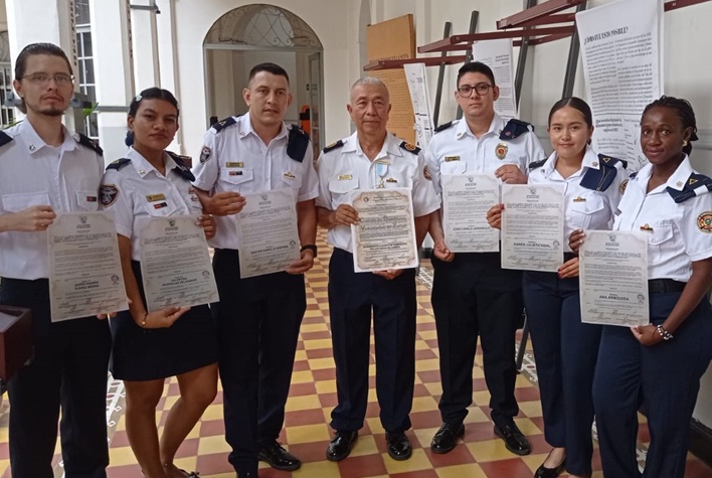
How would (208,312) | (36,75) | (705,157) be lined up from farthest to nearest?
(705,157)
(208,312)
(36,75)

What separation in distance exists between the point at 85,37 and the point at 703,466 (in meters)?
8.63

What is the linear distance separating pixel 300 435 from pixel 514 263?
4.57 ft

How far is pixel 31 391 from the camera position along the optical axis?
186 centimetres

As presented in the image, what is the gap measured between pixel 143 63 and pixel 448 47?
4657mm

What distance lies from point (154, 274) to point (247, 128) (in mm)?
700

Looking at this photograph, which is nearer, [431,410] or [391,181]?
[391,181]

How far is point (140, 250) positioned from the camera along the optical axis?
1982mm

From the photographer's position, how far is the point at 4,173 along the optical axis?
1.77 m

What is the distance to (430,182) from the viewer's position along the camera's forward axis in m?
2.63

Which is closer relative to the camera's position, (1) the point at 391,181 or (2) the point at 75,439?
(2) the point at 75,439

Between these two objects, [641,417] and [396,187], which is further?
[641,417]

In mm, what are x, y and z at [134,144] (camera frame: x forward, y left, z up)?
(2052, 771, 329)

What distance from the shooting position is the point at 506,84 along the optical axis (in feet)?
13.5

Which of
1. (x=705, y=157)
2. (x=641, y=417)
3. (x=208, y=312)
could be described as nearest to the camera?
(x=208, y=312)

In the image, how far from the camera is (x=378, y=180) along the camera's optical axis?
253 cm

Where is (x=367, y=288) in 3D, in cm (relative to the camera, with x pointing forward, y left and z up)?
(256, -5, -21)

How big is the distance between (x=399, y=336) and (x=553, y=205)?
33.6 inches

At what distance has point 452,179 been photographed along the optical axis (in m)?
2.56

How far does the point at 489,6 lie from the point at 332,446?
12.8 ft

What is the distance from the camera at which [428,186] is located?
262 centimetres

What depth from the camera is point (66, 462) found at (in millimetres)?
2084

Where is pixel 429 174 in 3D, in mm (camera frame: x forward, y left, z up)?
(2682, -332, 290)
